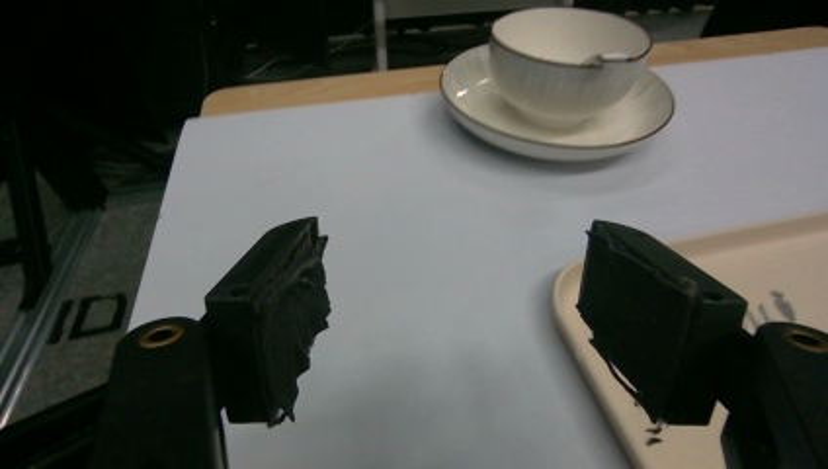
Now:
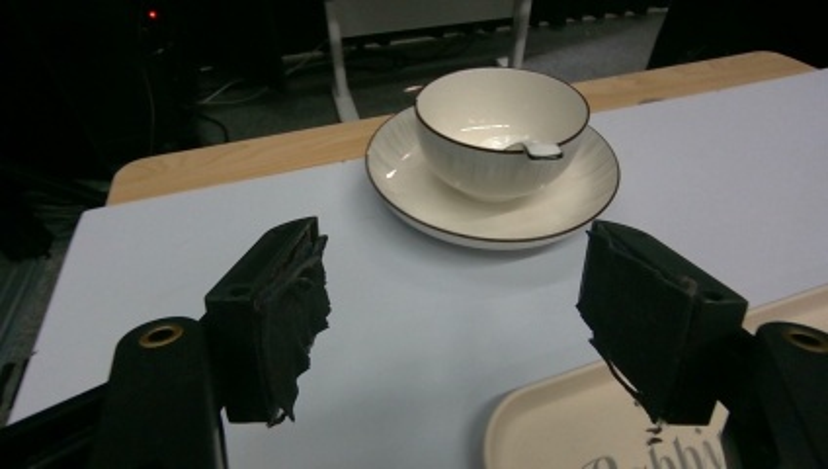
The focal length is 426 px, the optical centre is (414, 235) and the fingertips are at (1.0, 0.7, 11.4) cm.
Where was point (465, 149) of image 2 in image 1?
[539, 65]
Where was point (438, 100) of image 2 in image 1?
[512, 31]
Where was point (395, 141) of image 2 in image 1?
[463, 75]
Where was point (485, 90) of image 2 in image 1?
[554, 27]
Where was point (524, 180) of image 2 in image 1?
[589, 96]
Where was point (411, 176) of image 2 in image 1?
[478, 104]
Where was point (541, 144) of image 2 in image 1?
[612, 54]
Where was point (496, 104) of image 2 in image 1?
[564, 38]
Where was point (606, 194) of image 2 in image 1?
[661, 120]
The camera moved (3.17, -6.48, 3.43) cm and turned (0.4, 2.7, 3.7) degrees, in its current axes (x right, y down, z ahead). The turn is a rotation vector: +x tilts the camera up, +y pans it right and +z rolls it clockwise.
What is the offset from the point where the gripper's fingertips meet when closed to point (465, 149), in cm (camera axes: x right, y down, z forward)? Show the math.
In image 1: (539, 65)
Lens distortion: small
With the camera's turn undone = (539, 65) rotated by (-0.4, -2.7, -3.7) degrees = (506, 63)
Disparity in y = 63 - 149 = -86 px
Pixels from centre = 63 - 235 = -172 px
Depth = (focal length * move down - pixels from centre * move ahead) / disparity = (426 * (-6.48) - (-172) * 3.43) / (-86) = (-2760.48 - (-589.96)) / (-86) = -2170.52 / (-86) = 25.2 cm
Right of the camera = (x - centre x) * depth / focal length = (465 - 414) * 25.2 / 426 = 3.0 cm
Down from the camera = (y - centre y) * depth / focal length = (149 - 235) * 25.2 / 426 = -5.1 cm
Offset = (right, down, depth) - fingertips = (3.0, -5.1, 25.2) - (1.0, 0.7, 11.4) = (2.0, -5.8, 13.8) cm
Between the fingers? no
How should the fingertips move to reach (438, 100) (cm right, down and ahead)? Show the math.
In image 1: (512, 31)
Lens distortion: small
With the camera's turn undone = (512, 31) rotated by (-0.4, -2.7, -3.7) degrees = (478, 31)
Disparity in y = 31 - 100 = -69 px
Pixels from centre = 31 - 235 = -204 px
Depth = (focal length * move down - pixels from centre * move ahead) / disparity = (426 * (-6.48) - (-204) * 3.43) / (-69) = (-2760.48 - (-699.72)) / (-69) = -2060.76 / (-69) = 29.9 cm
Right of the camera = (x - centre x) * depth / focal length = (438 - 414) * 29.9 / 426 = 1.7 cm
Down from the camera = (y - centre y) * depth / focal length = (100 - 235) * 29.9 / 426 = -9.5 cm
Offset = (right, down, depth) - fingertips = (1.7, -9.5, 29.9) - (1.0, 0.7, 11.4) = (0.7, -10.2, 18.5) cm
Between the fingers? no
